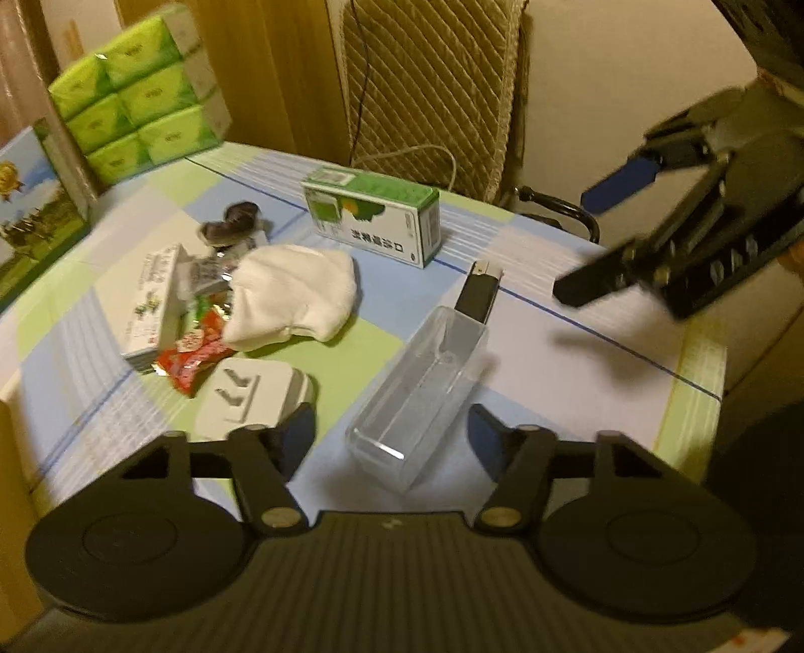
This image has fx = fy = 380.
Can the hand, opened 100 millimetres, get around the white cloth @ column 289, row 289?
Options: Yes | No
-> Yes
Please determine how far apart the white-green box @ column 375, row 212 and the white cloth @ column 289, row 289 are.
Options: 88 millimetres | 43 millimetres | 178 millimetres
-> 88 millimetres
